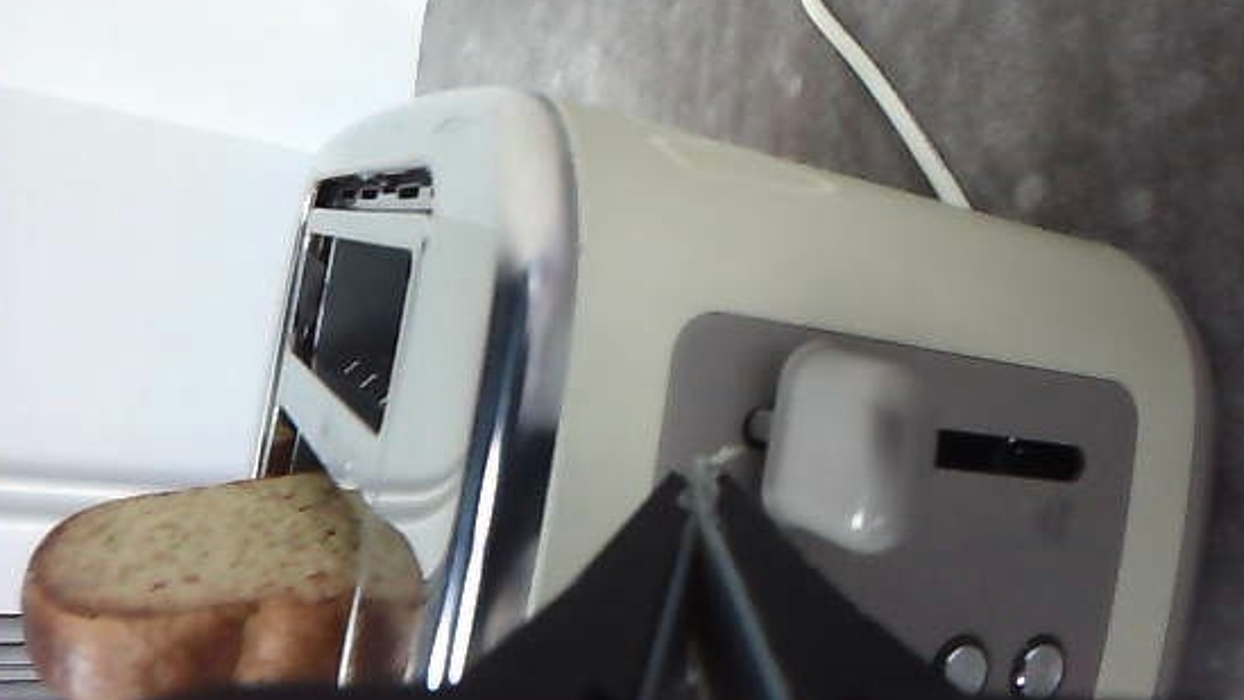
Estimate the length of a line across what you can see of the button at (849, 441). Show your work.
Real size ≈ 3.2 cm
Opposite edges: (830, 541), (868, 352)
Size in pixels = √((868 - 830)² + (541 - 352)²) = 193 px
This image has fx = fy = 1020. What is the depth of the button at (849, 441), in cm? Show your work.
Depth = focal length · real size / size in pixels = 1020 · 3.2 / 193 = 16.9 cm
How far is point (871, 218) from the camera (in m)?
0.20
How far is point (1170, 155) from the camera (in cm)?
27.5
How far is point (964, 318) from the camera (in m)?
0.20
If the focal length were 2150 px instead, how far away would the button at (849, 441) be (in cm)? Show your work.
Depth = focal length · real size / size in pixels = 2150 · 3.2 / 193 = 35.6 cm
